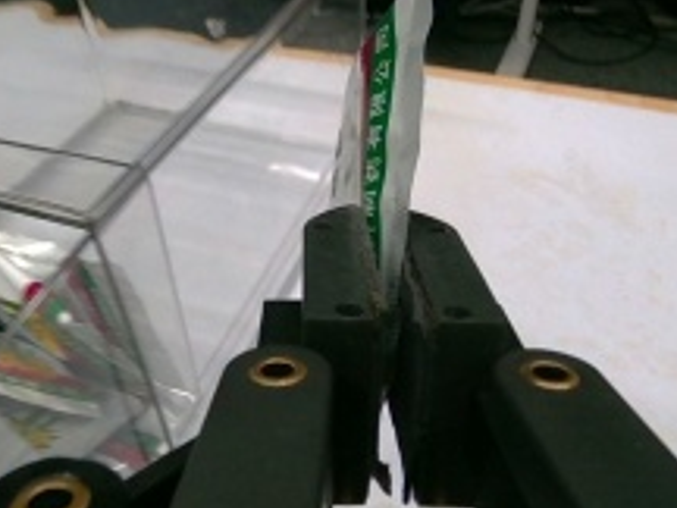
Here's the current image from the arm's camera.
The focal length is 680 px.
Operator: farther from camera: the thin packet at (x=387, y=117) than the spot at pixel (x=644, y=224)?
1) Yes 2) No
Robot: 2)
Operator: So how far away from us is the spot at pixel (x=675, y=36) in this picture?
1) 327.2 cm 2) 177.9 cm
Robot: 2)
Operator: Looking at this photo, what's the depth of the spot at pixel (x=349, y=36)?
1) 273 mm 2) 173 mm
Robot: 1)
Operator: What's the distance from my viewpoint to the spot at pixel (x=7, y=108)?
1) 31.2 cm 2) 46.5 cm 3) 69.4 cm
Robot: 1)
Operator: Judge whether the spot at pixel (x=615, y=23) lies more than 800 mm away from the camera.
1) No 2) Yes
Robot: 2)
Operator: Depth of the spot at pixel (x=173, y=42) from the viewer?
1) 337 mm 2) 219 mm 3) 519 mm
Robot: 1)
